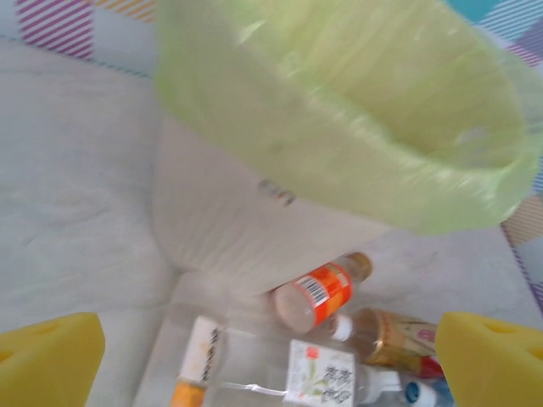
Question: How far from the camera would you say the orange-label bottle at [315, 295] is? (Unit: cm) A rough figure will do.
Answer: Maybe 37 centimeters.

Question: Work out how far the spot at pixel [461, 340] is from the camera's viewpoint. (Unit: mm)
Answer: 82 millimeters, roughly.

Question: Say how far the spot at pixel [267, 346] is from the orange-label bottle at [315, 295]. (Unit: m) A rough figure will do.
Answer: The distance is about 0.08 meters.

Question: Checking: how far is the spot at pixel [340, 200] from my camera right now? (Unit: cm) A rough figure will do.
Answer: 18 centimeters from the camera.

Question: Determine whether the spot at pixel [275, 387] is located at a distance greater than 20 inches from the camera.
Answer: no

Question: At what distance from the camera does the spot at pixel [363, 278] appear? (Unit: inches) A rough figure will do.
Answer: The depth is 18 inches.

